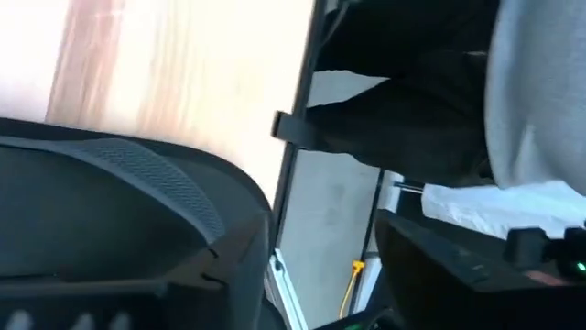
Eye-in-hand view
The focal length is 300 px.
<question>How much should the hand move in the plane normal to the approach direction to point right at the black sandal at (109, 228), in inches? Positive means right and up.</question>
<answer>[-4.8, -1.6]</answer>
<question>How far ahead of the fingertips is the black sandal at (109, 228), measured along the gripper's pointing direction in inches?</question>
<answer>2.3</answer>
